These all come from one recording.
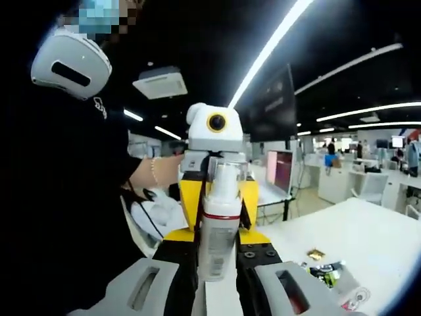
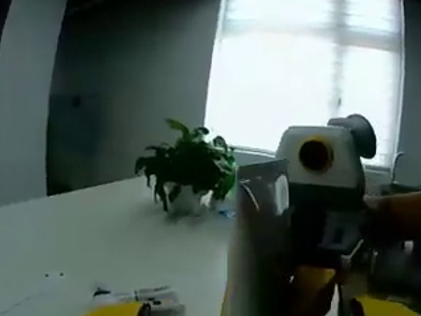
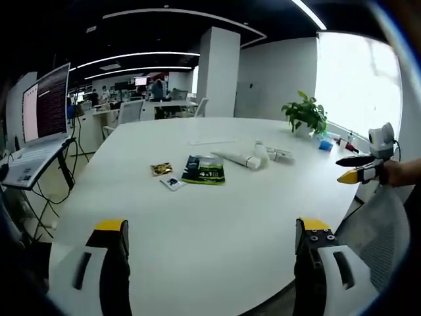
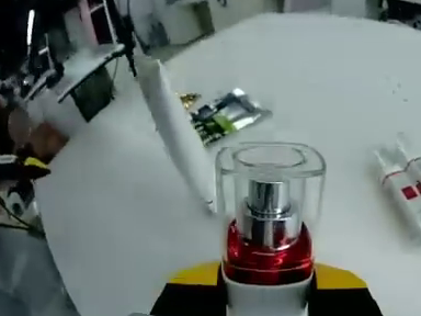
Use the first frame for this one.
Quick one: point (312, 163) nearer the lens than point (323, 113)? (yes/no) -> Yes
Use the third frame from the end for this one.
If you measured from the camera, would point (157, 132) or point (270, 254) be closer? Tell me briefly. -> The closer one is point (270, 254).
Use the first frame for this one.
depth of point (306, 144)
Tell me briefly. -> I'd say 4.65 metres.
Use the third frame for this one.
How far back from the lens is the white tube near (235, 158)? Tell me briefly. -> Its depth is about 0.47 metres.
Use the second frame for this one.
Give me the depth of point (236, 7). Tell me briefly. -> 2.56 metres or so.
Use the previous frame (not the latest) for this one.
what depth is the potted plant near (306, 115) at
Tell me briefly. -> About 0.82 metres.
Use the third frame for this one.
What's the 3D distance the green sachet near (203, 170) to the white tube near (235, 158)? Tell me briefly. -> Around 0.13 metres, point to point.
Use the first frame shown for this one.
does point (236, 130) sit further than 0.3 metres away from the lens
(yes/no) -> No
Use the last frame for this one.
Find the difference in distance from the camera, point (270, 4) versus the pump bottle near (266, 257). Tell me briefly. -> It's 1.97 metres deeper.
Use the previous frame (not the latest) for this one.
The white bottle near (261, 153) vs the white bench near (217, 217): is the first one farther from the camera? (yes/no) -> Yes
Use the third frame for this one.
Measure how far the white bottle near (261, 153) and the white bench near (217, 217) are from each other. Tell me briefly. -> Looks like 0.30 metres.
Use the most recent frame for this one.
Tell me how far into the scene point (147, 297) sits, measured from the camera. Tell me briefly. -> Its depth is about 0.22 metres.
